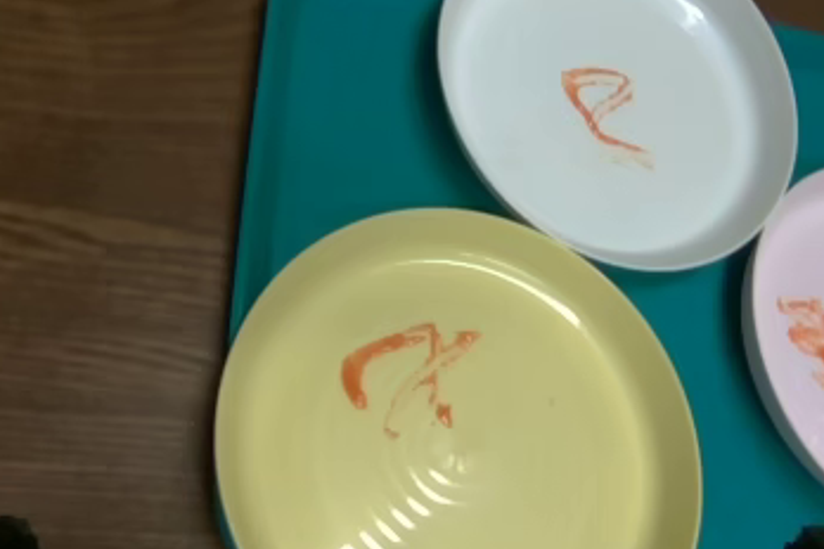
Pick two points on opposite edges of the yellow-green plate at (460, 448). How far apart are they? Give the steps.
Real size: about 18.1 cm
Edge pixels: (219, 461), (697, 461)
Size in pixels = 697 - 219 = 478 px
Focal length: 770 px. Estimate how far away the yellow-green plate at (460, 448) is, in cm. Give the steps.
Depth = focal length * real size / size in pixels = 770 * 18.1 / 478 = 29.2 cm
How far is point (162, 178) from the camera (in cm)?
31.1
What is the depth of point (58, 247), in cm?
29.0
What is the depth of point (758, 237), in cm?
37.5
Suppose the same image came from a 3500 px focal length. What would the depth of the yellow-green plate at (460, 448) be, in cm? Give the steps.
Depth = focal length * real size / size in pixels = 3500 * 18.1 / 478 = 132.5 cm
